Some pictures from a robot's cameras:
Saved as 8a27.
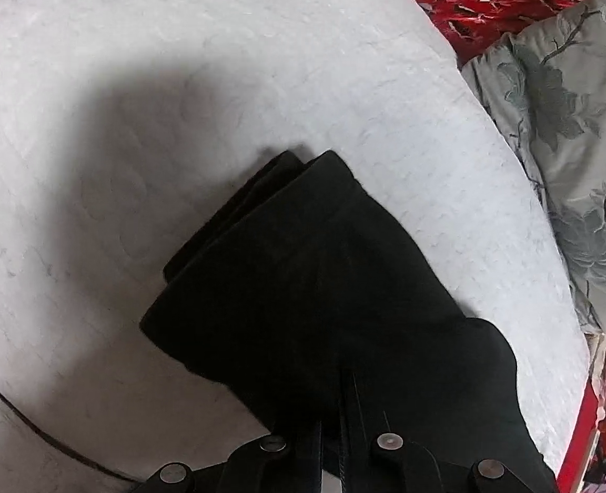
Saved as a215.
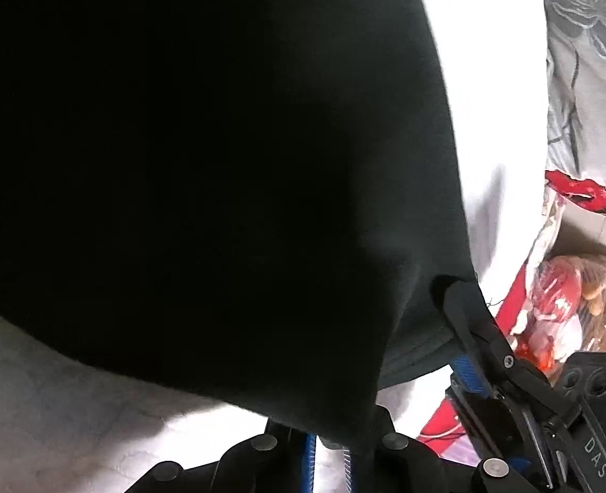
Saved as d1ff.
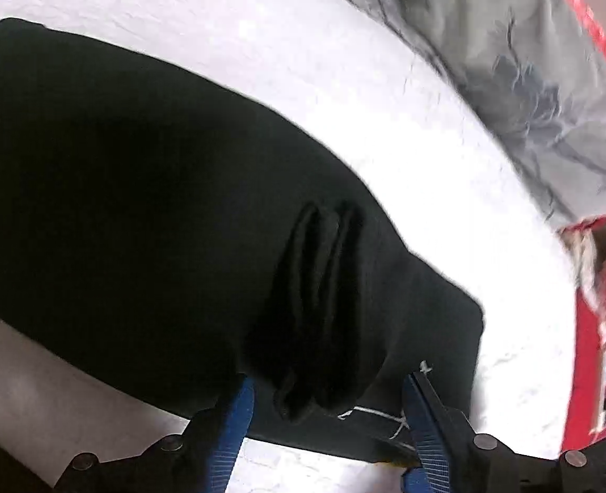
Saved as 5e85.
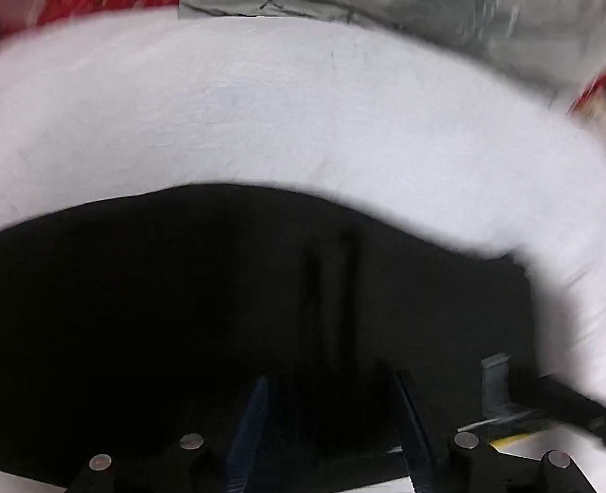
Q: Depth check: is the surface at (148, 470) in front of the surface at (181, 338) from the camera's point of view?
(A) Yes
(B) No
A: (A) Yes
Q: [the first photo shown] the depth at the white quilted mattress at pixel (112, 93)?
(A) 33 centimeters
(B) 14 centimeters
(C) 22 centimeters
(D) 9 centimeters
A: (B) 14 centimeters
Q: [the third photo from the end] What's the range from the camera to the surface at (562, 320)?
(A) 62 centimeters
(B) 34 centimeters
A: (A) 62 centimeters
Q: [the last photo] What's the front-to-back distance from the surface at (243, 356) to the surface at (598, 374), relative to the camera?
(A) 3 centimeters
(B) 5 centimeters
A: (A) 3 centimeters
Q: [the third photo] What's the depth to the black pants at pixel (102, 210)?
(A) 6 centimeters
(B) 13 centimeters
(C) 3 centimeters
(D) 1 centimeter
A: (B) 13 centimeters
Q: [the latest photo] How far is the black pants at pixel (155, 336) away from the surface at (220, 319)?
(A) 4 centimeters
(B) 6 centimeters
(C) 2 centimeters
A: (A) 4 centimeters
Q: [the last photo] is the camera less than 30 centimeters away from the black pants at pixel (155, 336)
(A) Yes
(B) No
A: (A) Yes
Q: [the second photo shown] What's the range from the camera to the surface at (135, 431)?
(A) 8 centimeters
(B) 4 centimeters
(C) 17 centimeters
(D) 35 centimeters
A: (A) 8 centimeters
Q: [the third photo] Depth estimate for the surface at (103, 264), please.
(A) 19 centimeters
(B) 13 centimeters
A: (B) 13 centimeters
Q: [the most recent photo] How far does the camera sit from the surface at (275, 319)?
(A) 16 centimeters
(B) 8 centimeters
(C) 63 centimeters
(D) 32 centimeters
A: (A) 16 centimeters
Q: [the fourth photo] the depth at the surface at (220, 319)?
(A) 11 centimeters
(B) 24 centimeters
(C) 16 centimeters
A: (C) 16 centimeters
